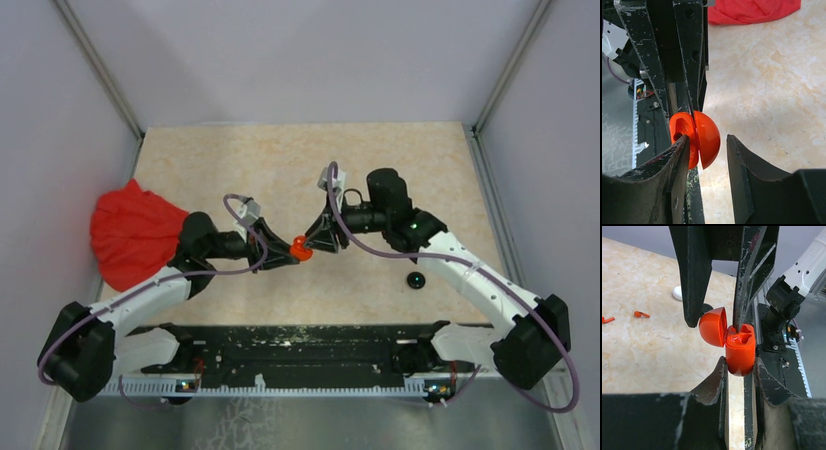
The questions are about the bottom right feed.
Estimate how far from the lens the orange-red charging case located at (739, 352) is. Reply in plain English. About 11.5cm from the camera.
